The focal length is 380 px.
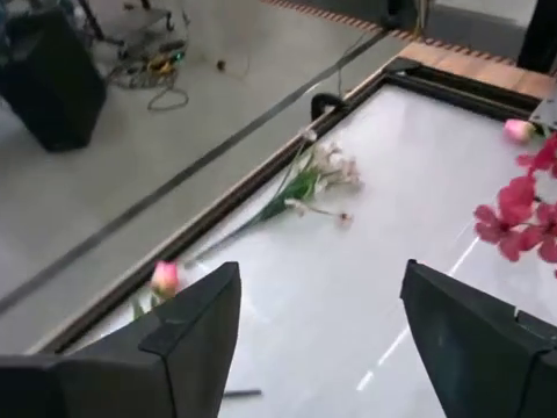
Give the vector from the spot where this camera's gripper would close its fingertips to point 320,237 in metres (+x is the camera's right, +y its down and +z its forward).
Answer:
(0.049, 0.022, 0.442)

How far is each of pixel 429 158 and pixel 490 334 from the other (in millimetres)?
604

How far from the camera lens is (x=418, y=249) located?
51.1 cm

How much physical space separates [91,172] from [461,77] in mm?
2017

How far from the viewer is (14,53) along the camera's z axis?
1941 mm

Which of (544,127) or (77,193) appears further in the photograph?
(77,193)

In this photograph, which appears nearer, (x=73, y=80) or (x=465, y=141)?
(x=465, y=141)

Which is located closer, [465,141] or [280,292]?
[280,292]

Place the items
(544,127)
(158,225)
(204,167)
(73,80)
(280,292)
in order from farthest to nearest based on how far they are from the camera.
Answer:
(73,80), (204,167), (158,225), (544,127), (280,292)

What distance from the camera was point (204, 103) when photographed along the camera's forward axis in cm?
243.2

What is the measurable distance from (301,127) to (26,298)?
1564mm

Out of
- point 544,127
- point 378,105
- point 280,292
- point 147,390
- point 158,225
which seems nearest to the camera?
point 147,390

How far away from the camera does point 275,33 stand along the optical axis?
292.2 cm

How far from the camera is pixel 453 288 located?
0.278 ft

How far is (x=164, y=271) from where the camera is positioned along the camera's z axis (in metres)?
0.517

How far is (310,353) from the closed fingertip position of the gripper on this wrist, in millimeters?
370

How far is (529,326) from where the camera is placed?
0.066 m

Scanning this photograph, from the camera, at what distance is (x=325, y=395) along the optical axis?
0.412 meters

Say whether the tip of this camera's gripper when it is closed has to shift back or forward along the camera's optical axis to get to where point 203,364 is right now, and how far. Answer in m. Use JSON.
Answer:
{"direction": "back", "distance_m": 0.034}

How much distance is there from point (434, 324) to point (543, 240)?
16.9 cm

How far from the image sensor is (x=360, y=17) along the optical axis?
9.371 ft

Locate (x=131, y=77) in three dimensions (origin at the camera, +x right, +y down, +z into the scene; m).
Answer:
(-1.087, -0.976, 2.817)

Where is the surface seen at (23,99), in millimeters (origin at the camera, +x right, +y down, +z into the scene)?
(-1373, -591, 2057)

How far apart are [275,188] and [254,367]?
0.946ft

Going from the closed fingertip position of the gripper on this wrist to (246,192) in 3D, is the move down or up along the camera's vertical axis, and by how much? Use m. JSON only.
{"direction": "up", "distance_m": 0.048}

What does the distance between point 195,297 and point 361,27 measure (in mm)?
3062

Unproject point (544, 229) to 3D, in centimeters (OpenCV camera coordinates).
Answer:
(15.1, 1.2, 20.7)
